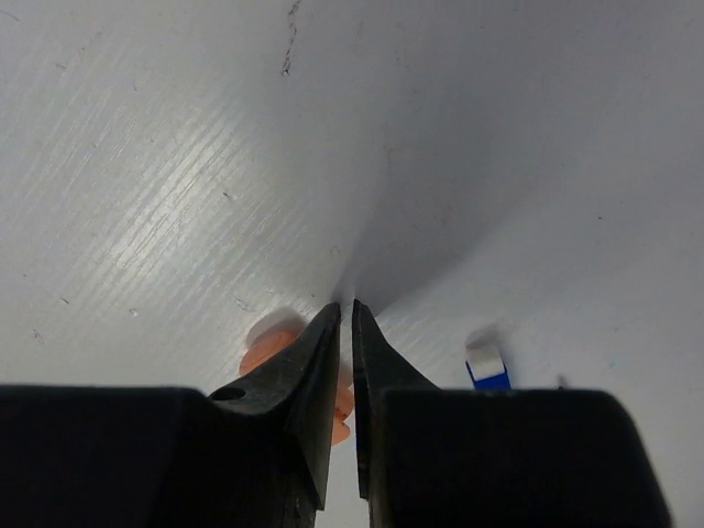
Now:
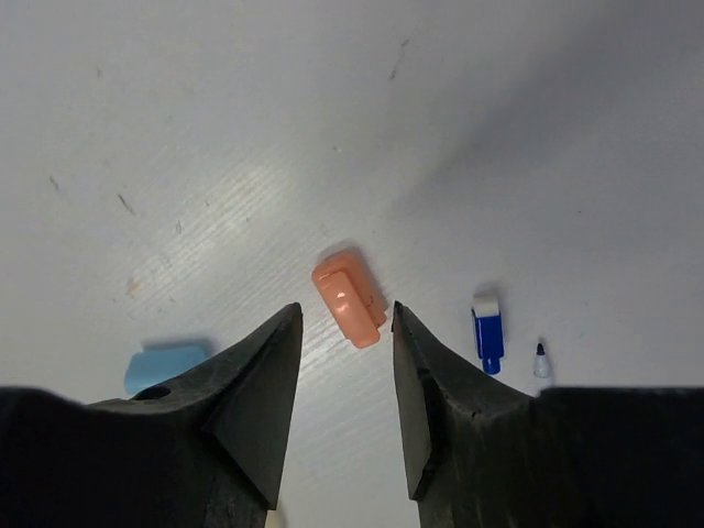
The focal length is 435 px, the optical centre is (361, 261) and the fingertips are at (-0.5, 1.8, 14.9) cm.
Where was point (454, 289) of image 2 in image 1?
[439, 345]
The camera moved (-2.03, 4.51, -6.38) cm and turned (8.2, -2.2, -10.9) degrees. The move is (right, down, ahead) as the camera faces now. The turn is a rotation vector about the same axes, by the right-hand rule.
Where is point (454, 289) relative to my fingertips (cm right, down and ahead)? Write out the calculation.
Same point in image 1: (439, 345)
Lens distortion: small
Without the rotation = (439, 345) rotated by (-8.2, 2.2, 10.9) degrees = (436, 428)
Shift in y = 428 − 289 = 139 px
Pixels from centre = 428 − 261 = 167 px
Depth = (focal length × move down − pixels from centre × move ahead) / shift = (435 × 4.51 − 167 × (-6.38)) / 139 = (1961.85 − (-1065.46)) / 139 = 3027.31 / 139 = 21.8 cm
Right of the camera = (x − centre x) × depth / focal length = (454 − 361) × 21.8 / 435 = 4.7 cm
Down from the camera = (y − centre y) × depth / focal length = (289 − 261) × 21.8 / 435 = 1.4 cm
Offset = (right, down, depth) − fingertips = (4.7, 1.4, 21.8) − (-0.5, 1.8, 14.9) = (5.2, -0.4, 6.9) cm
If I closed now, would that point be between the fingertips? no
